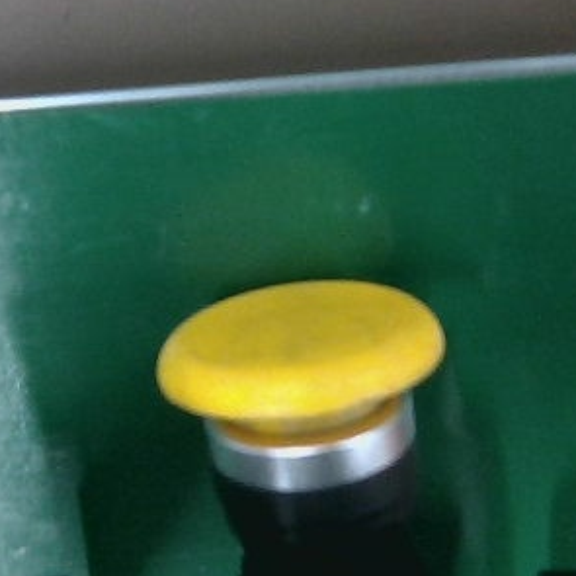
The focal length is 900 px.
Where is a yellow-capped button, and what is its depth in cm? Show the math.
Location: (278, 358)
Edges: (161, 355), (442, 355)
Span in the image = 442 − 161 = 281 px
True span ≈ 4.3 cm
Distance from the camera = focal length × true span ÷ span in the image = 900 × 4.3 ÷ 281 = 13.8 cm
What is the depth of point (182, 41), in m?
0.198
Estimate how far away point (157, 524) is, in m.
0.152
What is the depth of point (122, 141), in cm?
13.6
